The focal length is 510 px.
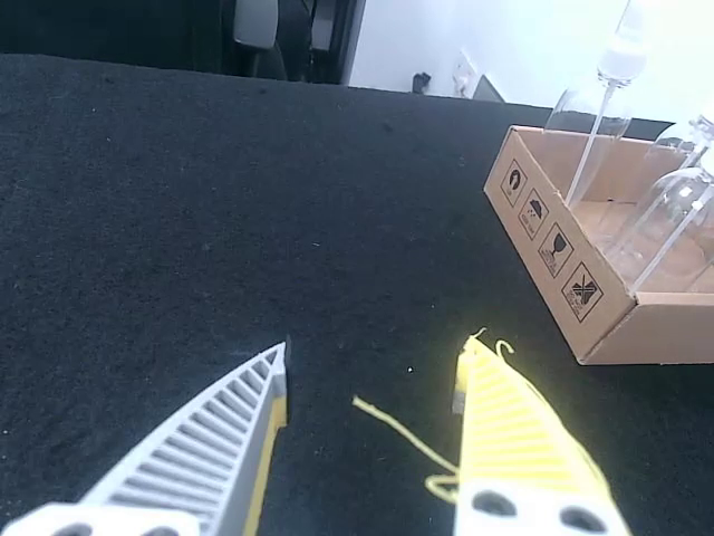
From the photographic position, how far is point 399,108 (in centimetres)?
41.8

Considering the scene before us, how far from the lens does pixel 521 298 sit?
28.9 centimetres

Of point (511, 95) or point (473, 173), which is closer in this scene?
point (473, 173)

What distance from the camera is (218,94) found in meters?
0.385

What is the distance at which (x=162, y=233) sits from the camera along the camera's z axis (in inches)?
10.88

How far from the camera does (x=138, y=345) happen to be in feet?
0.743

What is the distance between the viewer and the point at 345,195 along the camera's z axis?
1.072 feet

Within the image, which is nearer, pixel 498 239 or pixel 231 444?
pixel 231 444

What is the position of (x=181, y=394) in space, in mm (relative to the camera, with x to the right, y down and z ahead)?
(-69, 56, 213)

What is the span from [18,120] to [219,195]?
143mm

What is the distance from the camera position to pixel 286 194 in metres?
0.318

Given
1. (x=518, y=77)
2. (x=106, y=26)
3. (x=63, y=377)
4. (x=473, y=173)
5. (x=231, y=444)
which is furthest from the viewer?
(x=518, y=77)

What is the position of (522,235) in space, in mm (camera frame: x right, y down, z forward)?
(108, -16, 310)

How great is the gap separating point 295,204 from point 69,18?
1.344ft

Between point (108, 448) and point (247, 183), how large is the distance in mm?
175

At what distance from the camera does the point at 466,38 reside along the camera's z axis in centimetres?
162.8

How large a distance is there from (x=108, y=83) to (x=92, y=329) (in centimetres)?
22.3

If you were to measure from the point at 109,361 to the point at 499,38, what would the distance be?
4.984 ft

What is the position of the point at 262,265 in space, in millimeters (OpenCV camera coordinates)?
(-44, 2, 273)

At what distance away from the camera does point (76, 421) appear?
199 mm

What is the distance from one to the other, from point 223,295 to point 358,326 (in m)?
0.069

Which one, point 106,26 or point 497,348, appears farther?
point 106,26

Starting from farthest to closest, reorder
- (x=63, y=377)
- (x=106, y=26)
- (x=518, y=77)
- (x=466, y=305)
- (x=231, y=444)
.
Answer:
(x=518, y=77) > (x=106, y=26) > (x=466, y=305) > (x=63, y=377) > (x=231, y=444)
